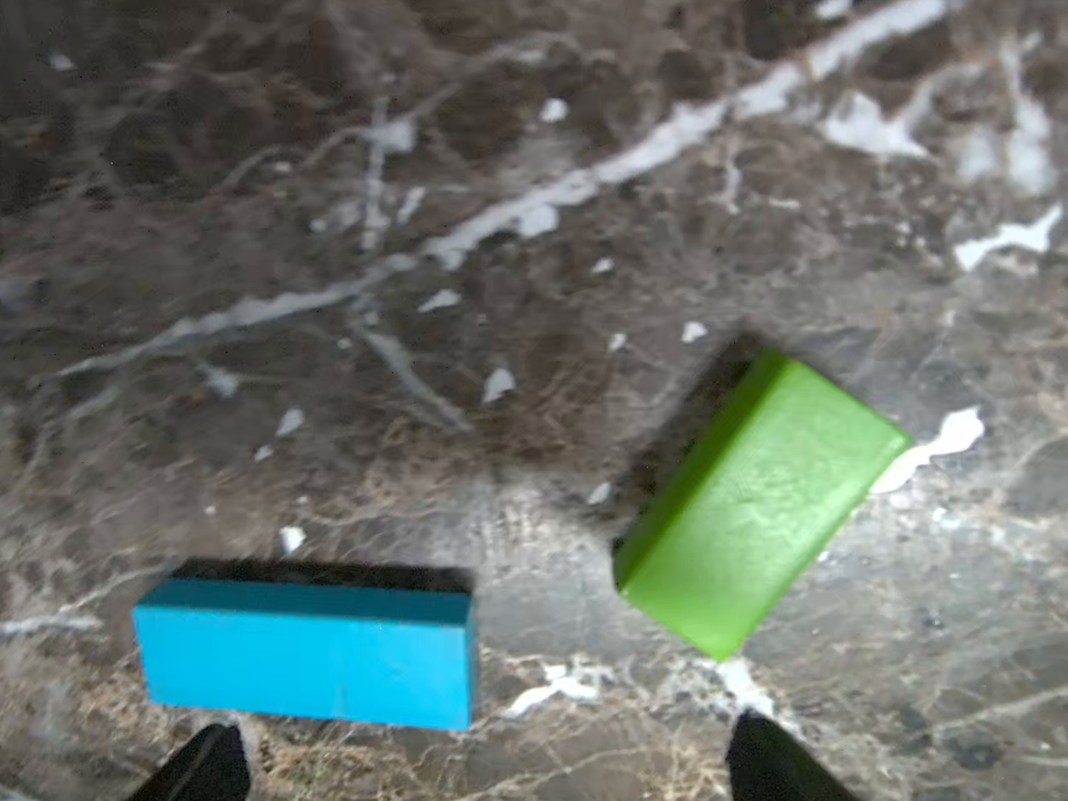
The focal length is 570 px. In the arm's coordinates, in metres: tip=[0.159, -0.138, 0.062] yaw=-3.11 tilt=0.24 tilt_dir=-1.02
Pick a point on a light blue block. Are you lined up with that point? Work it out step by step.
Light blue block: at (284, 650)
Where the gripper would land: (504, 574)
Error right in the picture ≈ -0.055 m
Error up in the picture ≈ -0.016 m
Picture right, in the arm's axes = (cos(yaw), sin(yaw)) = (cos(-3.11), sin(-3.11)) = (-1.000, -0.032)
Picture up, in the arm's axes = (-sin(yaw), cos(yaw)) = (0.032, -1.000)
Move = error right · picture right + error up · picture up = -0.055 · (-1.000, -0.032) + (-0.016) · (0.032, -1.000) = (0.054, 0.018) m
New position = tip + move = (0.159, -0.138) + (0.054, 0.018) = (0.213, -0.120) m
Distance to move = √(0.054² + 0.018²) = 0.057 m
Lined up (within 0.02 m)? 0.057 ≥ 0.02, so no
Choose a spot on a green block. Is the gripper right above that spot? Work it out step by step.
Green block: at (778, 472)
Where the gripper would land: (504, 574)
Error right in the picture ≈ 0.057 m
Error up in the picture ≈ 0.034 m
Picture right, in the arm's axes = (cos(yaw), sin(yaw)) = (cos(-3.11), sin(-3.11)) = (-1.000, -0.032)
Picture up, in the arm's axes = (-sin(yaw), cos(yaw)) = (0.032, -1.000)
Move = error right · picture right + error up · picture up = 0.057 · (-1.000, -0.032) + 0.034 · (0.032, -1.000) = (-0.056, -0.036) m
New position = tip + move = (0.159, -0.138) + (-0.056, -0.036) = (0.103, -0.174) m
Distance to move = √((-0.056)² + (-0.036)²) = 0.067 m
Lined up (within 0.02 m)? 0.067 ≥ 0.02, so no
